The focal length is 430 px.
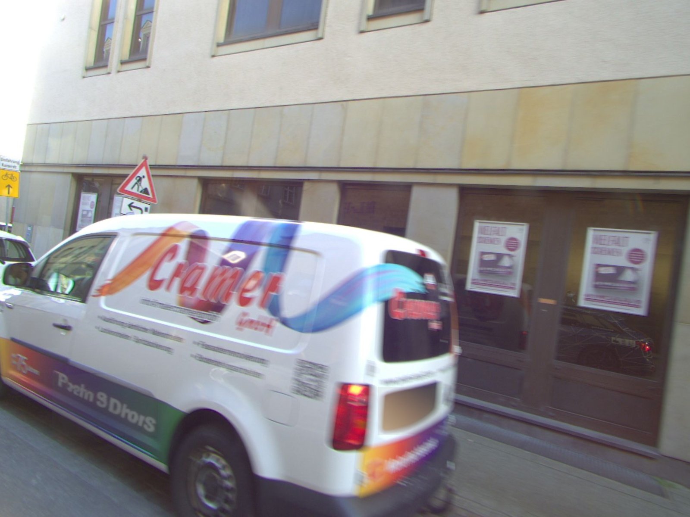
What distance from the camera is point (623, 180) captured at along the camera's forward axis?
4.50 metres

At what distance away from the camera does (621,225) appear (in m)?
4.62

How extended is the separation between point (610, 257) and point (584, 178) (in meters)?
0.89

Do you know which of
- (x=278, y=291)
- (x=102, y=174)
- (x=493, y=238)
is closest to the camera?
(x=278, y=291)

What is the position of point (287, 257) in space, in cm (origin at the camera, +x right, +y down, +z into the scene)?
(-33, 0, 241)

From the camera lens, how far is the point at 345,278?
7.11ft

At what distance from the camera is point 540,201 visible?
5046 mm

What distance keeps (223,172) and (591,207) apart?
5680 mm

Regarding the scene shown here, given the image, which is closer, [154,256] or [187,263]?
[187,263]

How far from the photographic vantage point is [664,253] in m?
4.39

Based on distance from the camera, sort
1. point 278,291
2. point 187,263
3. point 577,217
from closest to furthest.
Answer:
point 278,291, point 187,263, point 577,217

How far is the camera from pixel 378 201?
239 inches

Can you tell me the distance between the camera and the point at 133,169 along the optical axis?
8.62m

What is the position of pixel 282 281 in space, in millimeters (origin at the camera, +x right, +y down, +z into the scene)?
(-340, 122, 2333)

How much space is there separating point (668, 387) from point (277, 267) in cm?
431

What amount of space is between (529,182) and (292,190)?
3.62 metres

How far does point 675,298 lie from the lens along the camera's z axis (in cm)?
431

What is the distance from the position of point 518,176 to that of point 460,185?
0.71 meters

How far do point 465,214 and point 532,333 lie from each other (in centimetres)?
164

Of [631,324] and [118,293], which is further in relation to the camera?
[631,324]

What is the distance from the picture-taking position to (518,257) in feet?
16.8

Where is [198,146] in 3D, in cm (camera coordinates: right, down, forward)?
(-268, -197, 790)

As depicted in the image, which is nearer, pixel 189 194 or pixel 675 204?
pixel 675 204
